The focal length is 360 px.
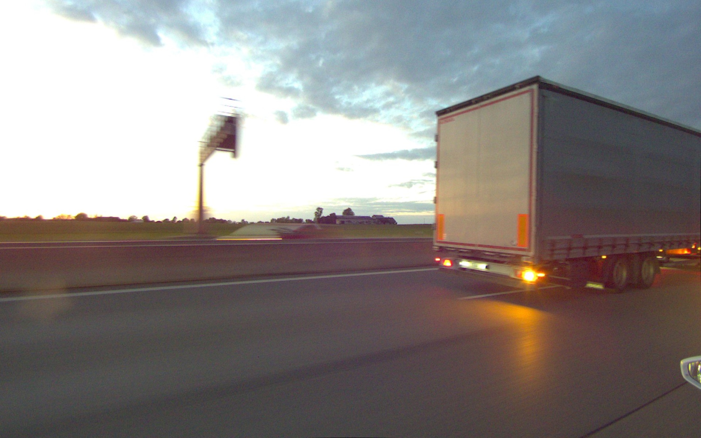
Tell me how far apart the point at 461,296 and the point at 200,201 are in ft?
84.8

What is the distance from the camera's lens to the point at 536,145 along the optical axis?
20.3 feet

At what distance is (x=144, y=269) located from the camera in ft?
26.5

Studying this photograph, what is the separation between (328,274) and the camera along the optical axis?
32.3 ft

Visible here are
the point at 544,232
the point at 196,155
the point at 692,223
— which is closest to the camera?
the point at 544,232

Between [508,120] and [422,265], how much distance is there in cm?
281

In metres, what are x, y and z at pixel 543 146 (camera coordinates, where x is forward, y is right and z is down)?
(6.44, 3.42, -1.28)

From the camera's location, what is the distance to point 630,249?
26.7 ft

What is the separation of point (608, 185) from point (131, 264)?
1044cm

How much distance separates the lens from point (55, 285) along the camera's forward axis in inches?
282

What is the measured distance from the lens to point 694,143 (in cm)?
976

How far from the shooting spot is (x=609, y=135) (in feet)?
24.9

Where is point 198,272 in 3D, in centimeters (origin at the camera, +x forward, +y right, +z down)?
(857, -369, 117)

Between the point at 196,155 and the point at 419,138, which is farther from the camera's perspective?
the point at 196,155

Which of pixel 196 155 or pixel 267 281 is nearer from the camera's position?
pixel 267 281

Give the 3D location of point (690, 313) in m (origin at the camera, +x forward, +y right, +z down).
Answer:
(6.10, 5.74, 1.50)

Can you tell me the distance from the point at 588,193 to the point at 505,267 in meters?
2.38

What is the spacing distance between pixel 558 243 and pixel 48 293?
958cm

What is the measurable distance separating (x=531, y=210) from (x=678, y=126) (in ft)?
20.6

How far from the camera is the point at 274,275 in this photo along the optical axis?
9.36 m

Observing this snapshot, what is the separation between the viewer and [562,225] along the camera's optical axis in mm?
6720

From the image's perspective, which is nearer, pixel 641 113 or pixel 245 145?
pixel 641 113

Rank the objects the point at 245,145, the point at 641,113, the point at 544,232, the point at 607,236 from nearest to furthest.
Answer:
1. the point at 544,232
2. the point at 607,236
3. the point at 641,113
4. the point at 245,145
